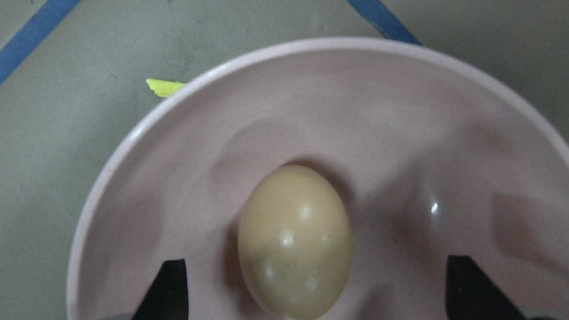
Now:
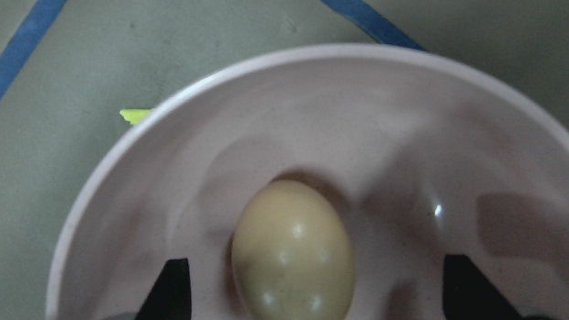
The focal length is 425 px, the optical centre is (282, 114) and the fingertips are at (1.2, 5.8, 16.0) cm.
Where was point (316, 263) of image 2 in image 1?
[320, 245]
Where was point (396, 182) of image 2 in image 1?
[398, 180]
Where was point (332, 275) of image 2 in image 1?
[333, 257]
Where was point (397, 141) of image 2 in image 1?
[406, 141]
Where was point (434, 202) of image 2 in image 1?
[431, 203]
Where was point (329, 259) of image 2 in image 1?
[332, 242]
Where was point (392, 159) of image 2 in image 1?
[398, 157]
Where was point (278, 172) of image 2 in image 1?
[289, 158]
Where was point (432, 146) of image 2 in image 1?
[439, 148]
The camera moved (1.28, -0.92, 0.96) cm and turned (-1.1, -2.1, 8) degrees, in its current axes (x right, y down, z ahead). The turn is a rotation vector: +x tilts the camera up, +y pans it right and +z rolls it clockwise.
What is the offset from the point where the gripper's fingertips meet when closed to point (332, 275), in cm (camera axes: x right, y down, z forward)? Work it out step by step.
Same point in image 1: (333, 257)
Lens distortion: small
Without the rotation = (333, 257) rotated by (1.1, 2.1, -8) degrees = (367, 239)
Parallax in y = 239 - 275 = -36 px
Pixels from centre = 239 - 114 = 125 px
Depth = (focal length * move down - pixels from centre * move ahead) / parallax = (425 * (-0.92) - 125 * 0.96) / (-36) = (-391 - 120) / (-36) = -511 / (-36) = 14.2 cm
Right of the camera = (x - centre x) * depth / focal length = (332 - 282) * 14.2 / 425 = 1.7 cm
Down from the camera = (y - centre y) * depth / focal length = (275 - 114) * 14.2 / 425 = 5.4 cm
From the fingertips = (right, down, depth) - fingertips = (1.7, 5.4, 14.2) - (1.2, 5.8, 16.0) = (0.5, -0.4, -1.8) cm
Between the fingers? yes
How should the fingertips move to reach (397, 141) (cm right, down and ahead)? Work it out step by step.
Same point in image 1: (406, 141)
Lens distortion: small
Without the rotation = (406, 141) rotated by (1.1, 2.1, -8) degrees = (425, 114)
Parallax in x = 425 - 397 = 28 px
Pixels from centre = 425 - 282 = 143 px
Depth = (focal length * move right - pixels from centre * move ahead) / parallax = (425 * 1.28 - 143 * 0.96) / 28 = (544 - 137.28) / 28 = 406.72 / 28 = 14.5 cm
Right of the camera = (x - centre x) * depth / focal length = (397 - 282) * 14.5 / 425 = 3.9 cm
Down from the camera = (y - centre y) * depth / focal length = (141 - 114) * 14.5 / 425 = 0.9 cm
From the fingertips = (right, down, depth) - fingertips = (3.9, 0.9, 14.5) - (1.2, 5.8, 16.0) = (2.7, -4.9, -1.5) cm
Between the fingers? no
